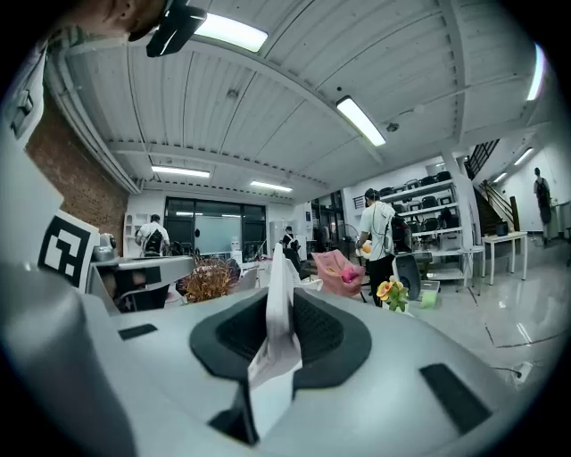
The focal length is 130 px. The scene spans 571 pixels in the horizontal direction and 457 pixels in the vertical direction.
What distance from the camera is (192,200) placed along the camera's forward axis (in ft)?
12.47

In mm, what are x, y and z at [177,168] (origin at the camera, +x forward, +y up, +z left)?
(2063, 1079, 2062)

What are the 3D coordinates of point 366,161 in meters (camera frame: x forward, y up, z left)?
(2.774, 1.523, -1.940)

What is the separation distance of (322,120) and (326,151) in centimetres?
79.8

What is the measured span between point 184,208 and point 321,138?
4217 millimetres

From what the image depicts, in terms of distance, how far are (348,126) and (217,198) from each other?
160.07 inches

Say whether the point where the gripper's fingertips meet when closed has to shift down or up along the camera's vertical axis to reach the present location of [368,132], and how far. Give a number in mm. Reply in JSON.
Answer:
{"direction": "up", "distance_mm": 1358}

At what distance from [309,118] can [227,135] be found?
132.7 centimetres

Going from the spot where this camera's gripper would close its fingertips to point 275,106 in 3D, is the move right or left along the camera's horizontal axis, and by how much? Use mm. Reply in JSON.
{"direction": "left", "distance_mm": 126}

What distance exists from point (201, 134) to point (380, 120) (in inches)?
114.77

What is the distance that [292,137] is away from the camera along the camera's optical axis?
2111 millimetres

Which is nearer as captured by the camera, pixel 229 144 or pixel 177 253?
pixel 177 253

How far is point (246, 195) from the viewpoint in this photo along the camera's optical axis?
14.715 ft

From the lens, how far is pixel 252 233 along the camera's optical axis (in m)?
4.77

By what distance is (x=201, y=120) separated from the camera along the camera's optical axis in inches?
59.46

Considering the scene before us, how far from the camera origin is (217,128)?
1.71 m

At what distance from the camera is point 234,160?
2.51 metres

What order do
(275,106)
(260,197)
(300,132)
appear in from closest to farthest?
(275,106)
(300,132)
(260,197)

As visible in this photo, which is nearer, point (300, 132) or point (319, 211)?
point (300, 132)

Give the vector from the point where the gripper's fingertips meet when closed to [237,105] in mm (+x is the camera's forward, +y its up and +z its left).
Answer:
(1286, 1632, 621)

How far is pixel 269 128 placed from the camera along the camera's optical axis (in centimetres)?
186.9

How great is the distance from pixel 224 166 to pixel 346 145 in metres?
2.66

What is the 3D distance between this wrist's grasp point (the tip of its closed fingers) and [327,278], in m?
1.90

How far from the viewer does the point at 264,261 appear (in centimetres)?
420.8

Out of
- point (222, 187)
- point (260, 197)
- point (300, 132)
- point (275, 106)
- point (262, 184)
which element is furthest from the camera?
point (260, 197)

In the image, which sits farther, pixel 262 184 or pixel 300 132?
pixel 262 184

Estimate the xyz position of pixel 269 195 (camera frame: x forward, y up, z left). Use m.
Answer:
(4.869, 1.092, 0.559)
